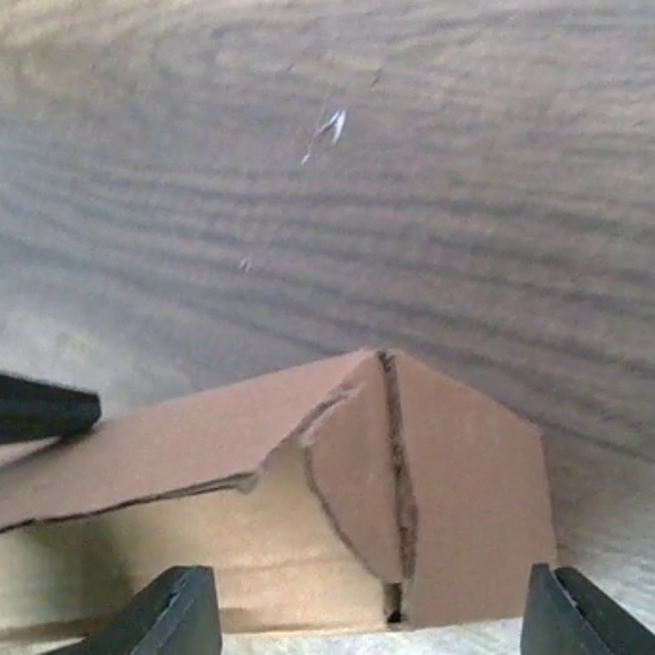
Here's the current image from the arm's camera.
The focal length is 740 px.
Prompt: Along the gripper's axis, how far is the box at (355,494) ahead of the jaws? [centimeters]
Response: 2.7 centimeters

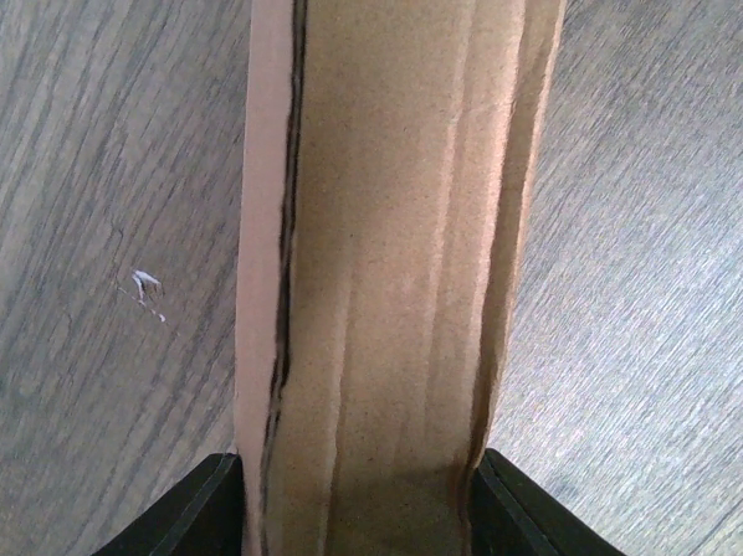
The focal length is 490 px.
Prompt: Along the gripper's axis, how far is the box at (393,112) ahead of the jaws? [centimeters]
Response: 0.9 centimeters

